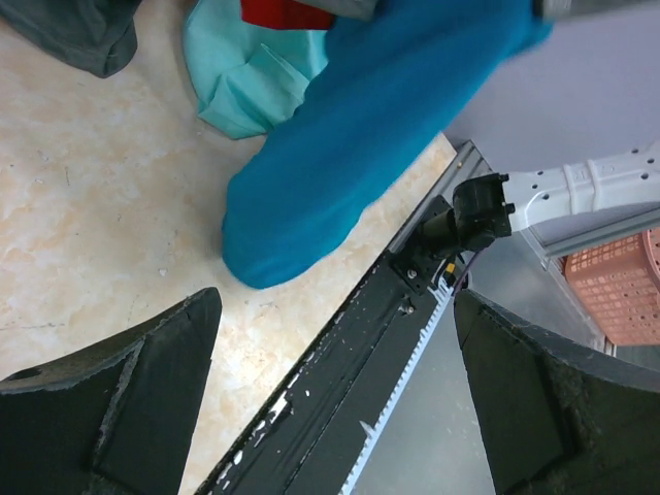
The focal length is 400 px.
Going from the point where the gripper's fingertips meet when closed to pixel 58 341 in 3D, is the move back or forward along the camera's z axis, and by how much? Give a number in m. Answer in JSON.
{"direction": "forward", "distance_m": 0.173}

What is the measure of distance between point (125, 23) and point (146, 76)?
0.05m

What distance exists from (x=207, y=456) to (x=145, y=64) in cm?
41.6

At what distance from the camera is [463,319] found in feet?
0.46

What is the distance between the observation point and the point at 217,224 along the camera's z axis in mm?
440

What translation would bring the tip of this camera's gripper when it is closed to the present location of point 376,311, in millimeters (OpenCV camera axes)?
(54, 65, 384)

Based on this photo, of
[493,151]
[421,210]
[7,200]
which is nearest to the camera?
[7,200]

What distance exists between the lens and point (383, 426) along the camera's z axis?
475 millimetres

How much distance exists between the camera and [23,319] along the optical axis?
313 millimetres

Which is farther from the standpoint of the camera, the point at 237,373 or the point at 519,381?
the point at 237,373

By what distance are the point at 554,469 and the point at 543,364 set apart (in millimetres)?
21

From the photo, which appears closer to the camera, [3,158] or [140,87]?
[3,158]

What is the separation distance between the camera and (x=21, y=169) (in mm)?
345

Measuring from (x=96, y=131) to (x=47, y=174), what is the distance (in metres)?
0.07

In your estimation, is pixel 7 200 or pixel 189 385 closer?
pixel 189 385

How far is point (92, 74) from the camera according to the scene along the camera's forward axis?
1.340 feet

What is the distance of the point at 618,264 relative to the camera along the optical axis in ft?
2.62

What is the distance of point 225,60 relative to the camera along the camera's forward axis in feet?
1.60

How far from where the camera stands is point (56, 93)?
1.253ft

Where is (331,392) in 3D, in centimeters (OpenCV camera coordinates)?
(-0.4, 16.3, 45.4)

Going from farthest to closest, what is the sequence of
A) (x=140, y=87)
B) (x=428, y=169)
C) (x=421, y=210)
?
(x=428, y=169), (x=421, y=210), (x=140, y=87)

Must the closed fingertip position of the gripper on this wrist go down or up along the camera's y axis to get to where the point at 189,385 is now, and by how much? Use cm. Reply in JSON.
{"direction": "down", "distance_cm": 2.2}

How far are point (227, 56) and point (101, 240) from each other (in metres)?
0.27

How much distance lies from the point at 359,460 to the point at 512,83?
67.7 cm

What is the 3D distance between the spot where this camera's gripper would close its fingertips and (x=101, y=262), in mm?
298

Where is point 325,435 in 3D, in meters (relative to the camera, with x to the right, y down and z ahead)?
(-0.011, 0.200, 0.427)

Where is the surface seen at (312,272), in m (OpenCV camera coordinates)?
(-0.027, 0.030, 0.495)
